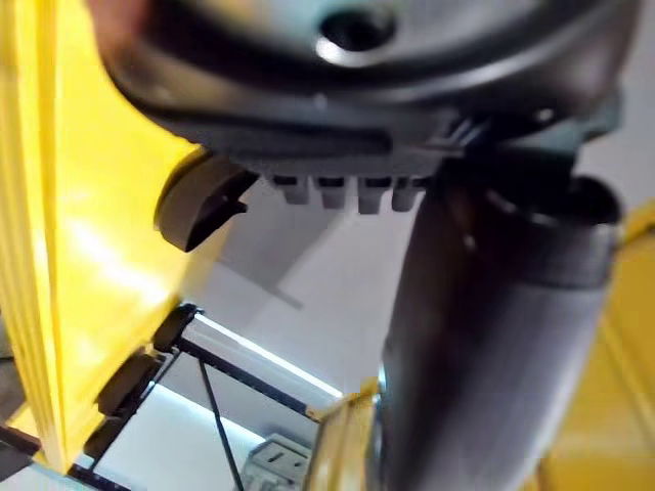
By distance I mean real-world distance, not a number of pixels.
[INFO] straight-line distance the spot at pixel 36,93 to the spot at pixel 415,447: 202 mm
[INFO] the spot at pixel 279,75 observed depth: 43 mm
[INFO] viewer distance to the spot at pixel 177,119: 49 mm
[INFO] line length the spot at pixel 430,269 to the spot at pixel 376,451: 55 mm
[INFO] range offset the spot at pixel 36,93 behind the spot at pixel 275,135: 81 mm
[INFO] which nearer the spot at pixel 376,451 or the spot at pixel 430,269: The spot at pixel 430,269
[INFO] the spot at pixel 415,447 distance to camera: 66 mm
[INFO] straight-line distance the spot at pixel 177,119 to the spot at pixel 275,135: 15 mm
